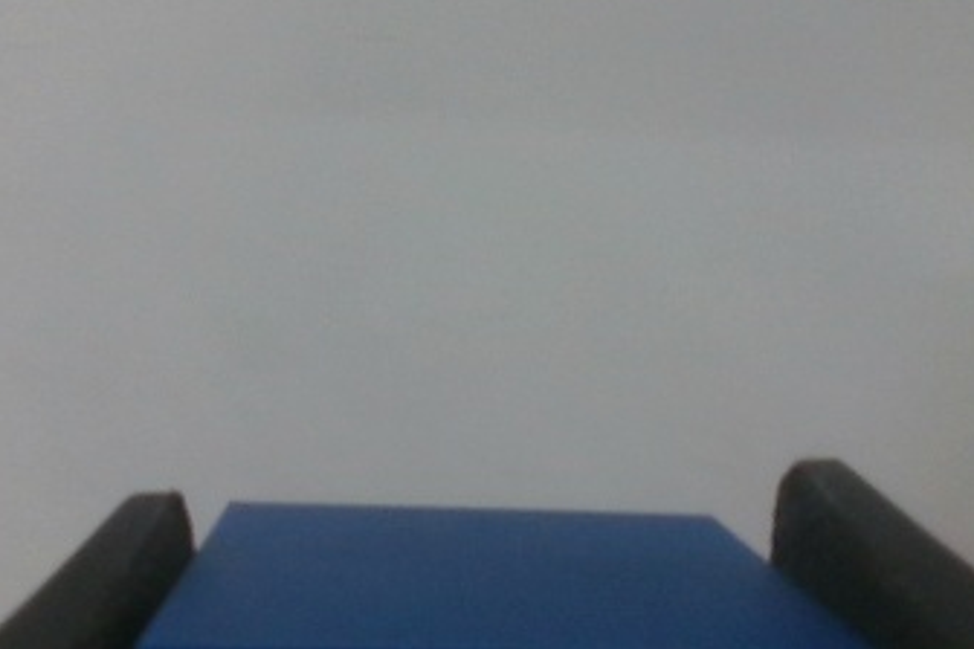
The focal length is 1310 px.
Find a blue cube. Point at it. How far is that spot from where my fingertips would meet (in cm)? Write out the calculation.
Where the fingertips would meet: at (500, 588), depth ≈ 11.9 cm
Blue cube: at (378, 635), depth ≈ 10.4 cm
Ahead = object depth - fingertip depth = 10.4 - 11.9 = -1.5 cm
Right of the fingertips ≈ -1.0 cm
Down from the fingertips ≈ 0.0 cm
Straight-line distance = √(ahead² + right² + down²) = √((-1.5)² + (-1.0)² + 0.0²) = 1.8 cm
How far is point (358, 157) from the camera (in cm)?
31.1
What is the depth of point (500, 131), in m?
0.32
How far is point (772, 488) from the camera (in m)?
0.31
